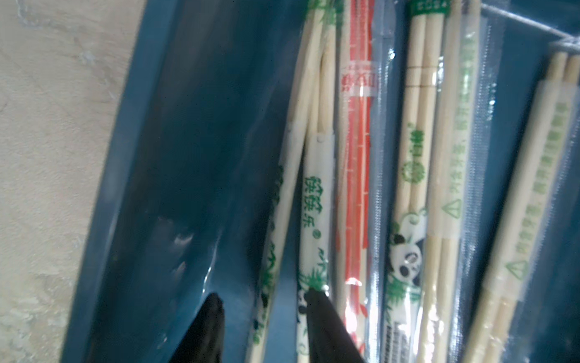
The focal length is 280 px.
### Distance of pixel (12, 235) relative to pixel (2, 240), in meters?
Around 0.006 m

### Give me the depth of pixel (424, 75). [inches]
Around 3.9 in

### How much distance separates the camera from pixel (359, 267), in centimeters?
Around 11.5 cm

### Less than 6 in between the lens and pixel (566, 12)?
Yes

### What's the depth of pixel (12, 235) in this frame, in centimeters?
Around 12.3 cm

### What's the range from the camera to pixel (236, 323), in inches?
Around 4.9 in

